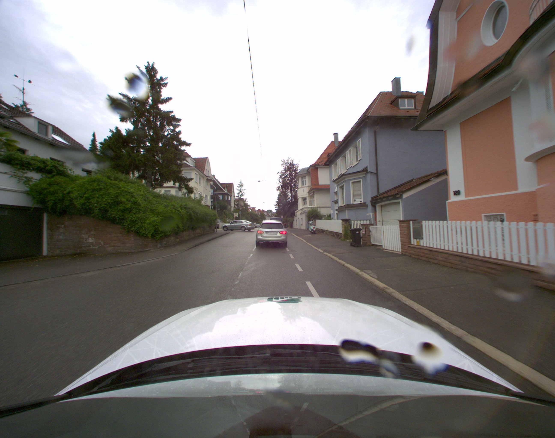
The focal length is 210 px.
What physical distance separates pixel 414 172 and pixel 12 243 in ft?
71.6

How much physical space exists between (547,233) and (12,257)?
17427 mm

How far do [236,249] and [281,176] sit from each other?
105 ft

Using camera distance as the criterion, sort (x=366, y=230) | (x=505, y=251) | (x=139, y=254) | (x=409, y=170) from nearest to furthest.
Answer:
(x=505, y=251) < (x=139, y=254) < (x=366, y=230) < (x=409, y=170)

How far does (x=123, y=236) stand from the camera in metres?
10.6

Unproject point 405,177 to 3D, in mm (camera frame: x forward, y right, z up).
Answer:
(13987, 8385, 2688)

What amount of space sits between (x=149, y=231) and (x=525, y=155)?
13.7 metres

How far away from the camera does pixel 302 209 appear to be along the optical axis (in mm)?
30462

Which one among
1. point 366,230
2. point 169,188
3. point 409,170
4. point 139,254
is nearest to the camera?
point 139,254

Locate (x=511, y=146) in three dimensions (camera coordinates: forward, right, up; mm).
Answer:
(5847, 6483, 1991)

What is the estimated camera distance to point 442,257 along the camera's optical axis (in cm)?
587

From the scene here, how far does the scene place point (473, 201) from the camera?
6912mm

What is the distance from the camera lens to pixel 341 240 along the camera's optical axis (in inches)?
518

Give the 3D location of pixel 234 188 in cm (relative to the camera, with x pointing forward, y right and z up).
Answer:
(7911, -1794, 1092)

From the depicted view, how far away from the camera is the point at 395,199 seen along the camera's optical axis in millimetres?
11638

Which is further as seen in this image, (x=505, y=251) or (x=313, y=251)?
(x=313, y=251)

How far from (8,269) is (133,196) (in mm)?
5043

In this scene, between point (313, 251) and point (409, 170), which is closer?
point (313, 251)

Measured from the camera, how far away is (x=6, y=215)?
29.3ft

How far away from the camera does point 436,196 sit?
11.0 metres

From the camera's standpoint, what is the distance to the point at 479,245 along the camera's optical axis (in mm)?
4916

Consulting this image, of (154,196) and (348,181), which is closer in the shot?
(154,196)

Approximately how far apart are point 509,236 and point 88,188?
49.1ft
